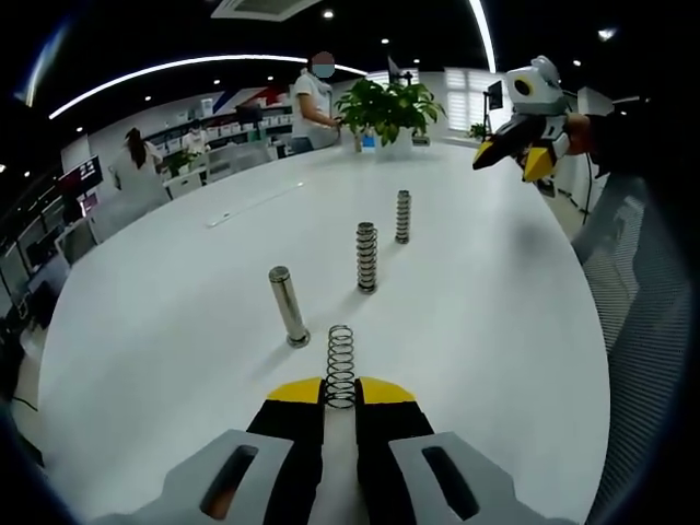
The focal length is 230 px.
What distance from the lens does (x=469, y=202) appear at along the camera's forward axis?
360mm

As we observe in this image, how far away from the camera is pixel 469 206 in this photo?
1.138 feet

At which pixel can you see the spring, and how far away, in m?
(340,364), 0.137 m

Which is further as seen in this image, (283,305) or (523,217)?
(523,217)

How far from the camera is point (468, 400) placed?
0.345 ft

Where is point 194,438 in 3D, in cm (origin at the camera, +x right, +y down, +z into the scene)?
(-9.2, 10.1, 9.1)

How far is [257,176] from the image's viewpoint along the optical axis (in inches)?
29.16

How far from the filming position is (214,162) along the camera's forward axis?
7.074 feet

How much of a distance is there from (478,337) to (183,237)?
460 millimetres

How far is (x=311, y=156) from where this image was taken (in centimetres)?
100.5

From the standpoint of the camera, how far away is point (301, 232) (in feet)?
0.982

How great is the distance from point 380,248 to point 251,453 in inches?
8.84

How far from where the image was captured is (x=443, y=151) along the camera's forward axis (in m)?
1.043

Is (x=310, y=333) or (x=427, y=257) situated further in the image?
(x=427, y=257)

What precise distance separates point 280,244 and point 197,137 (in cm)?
459.6

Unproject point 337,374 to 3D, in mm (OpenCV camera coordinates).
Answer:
(-5, 62, 131)

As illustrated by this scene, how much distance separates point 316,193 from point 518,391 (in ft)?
1.498

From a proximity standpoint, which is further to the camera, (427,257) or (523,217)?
(523,217)

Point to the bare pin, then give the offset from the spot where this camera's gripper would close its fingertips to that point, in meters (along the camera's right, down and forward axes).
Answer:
[287, 306], offset (-0.038, -0.038, 0.017)
